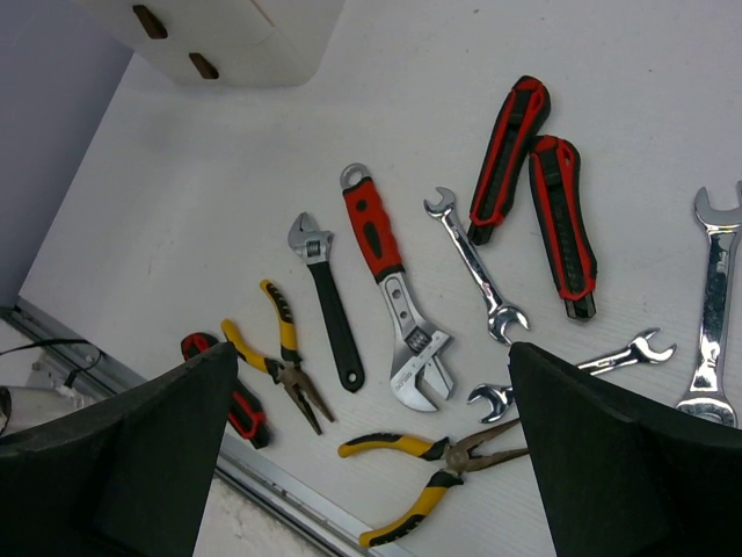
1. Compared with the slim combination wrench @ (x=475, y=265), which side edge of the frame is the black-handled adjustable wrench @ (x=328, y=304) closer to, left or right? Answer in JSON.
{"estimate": "left"}
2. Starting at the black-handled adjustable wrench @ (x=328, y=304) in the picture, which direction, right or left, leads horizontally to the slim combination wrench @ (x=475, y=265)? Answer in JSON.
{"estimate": "right"}
